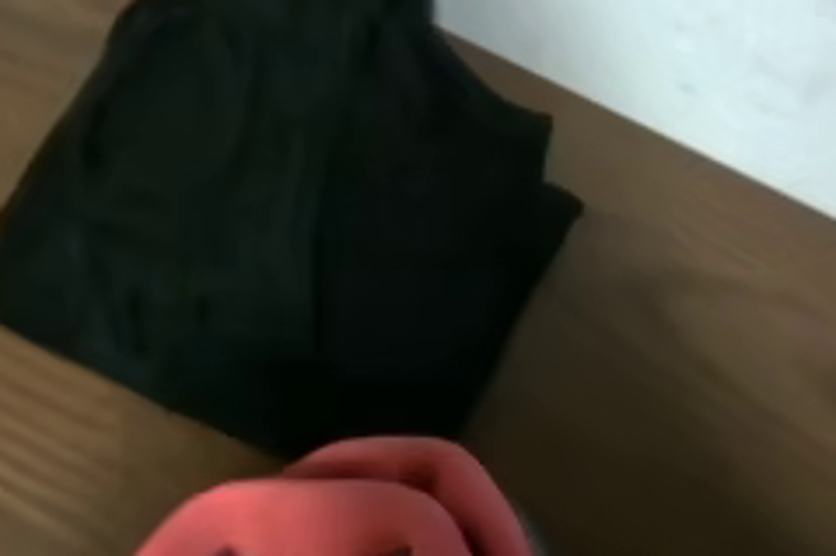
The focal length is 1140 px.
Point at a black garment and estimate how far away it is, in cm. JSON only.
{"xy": [278, 243], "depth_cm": 49.4}
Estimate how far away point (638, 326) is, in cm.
60.4
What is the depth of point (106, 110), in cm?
52.1
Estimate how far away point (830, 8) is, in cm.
55.2
